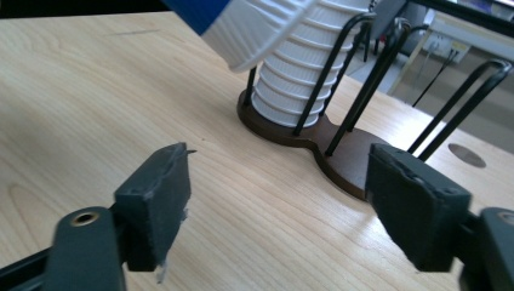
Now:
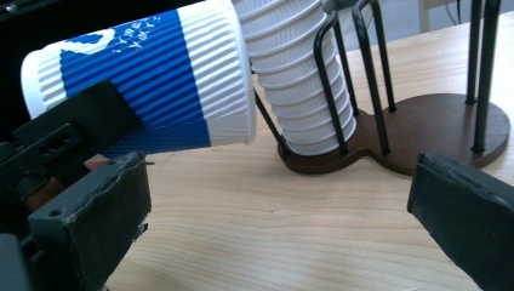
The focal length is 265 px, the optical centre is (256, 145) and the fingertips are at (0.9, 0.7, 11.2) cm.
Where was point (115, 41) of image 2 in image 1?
out of view
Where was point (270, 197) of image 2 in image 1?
[209, 128]
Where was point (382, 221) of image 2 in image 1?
[295, 200]
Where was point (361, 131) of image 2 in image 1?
[317, 128]
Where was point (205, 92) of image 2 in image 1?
out of view
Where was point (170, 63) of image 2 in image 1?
out of view
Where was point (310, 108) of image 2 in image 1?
[300, 76]
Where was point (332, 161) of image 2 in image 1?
[282, 134]
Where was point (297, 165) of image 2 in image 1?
[250, 118]
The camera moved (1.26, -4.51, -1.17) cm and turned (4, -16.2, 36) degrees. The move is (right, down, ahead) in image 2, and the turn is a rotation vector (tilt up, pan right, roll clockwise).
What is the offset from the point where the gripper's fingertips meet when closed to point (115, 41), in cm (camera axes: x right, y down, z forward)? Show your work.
Same point in image 1: out of view, so can't triangulate
Depth ≈ 11.4 cm
Right of the camera = (x − centre x) × depth / focal length = (115 − 256) × 11.4 / 265 = -6.1 cm
Down from the camera = (y − centre y) × depth / focal length = (41 − 145) × 11.4 / 265 = -4.5 cm
From the fingertips = (right, down, depth) − fingertips = (-6.1, -4.5, 11.4) − (0.9, 0.7, 11.2) = (-7.0, -5.2, 0.2) cm
Is that point where the fingertips would close? no
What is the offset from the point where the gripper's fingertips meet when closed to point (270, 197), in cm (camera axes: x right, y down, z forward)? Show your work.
Same point in image 1: (209, 128)
Lens distortion: small
Corrected for the turn = (209, 128) rotated by (-4, 16.2, -36) degrees = (284, 153)
Parallax in y = 153 − 197 = -44 px
Pixels from centre = 153 − 145 = 8 px
Depth = (focal length × move down − pixels from centre × move ahead) / parallax = (265 × (-4.51) − 8 × (-1.17)) / (-44) = (-1195.15 − (-9.36)) / (-44) = -1185.79 / (-44) = 26.9 cm
Right of the camera = (x − centre x) × depth / focal length = (270 − 256) × 26.9 / 265 = 1.4 cm
Down from the camera = (y − centre y) × depth / focal length = (197 − 145) × 26.9 / 265 = 5.3 cm
From the fingertips = (right, down, depth) − fingertips = (1.4, 5.3, 26.9) − (0.9, 0.7, 11.2) = (0.5, 4.6, 15.7) cm
Is that point where the fingertips would close? no
